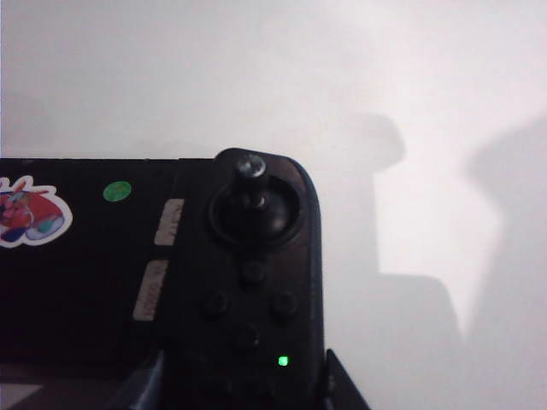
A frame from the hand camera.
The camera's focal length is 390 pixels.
1. Which way to the reddish sticker from the tool tip, left or right?
left
2. how far ahead of the gripper tips is the reddish sticker along its axis
Use cm.
around 5.1 centimeters
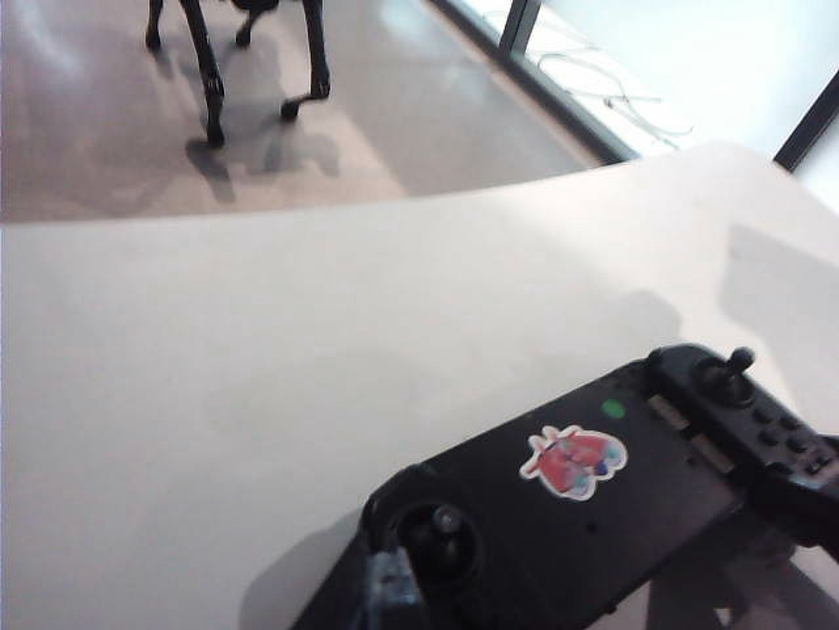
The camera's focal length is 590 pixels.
3. Which way to the reddish sticker from the tool tip, left or right?
right
4. how far ahead of the gripper tips is the reddish sticker along its axis
Use cm.
around 13.1 centimeters
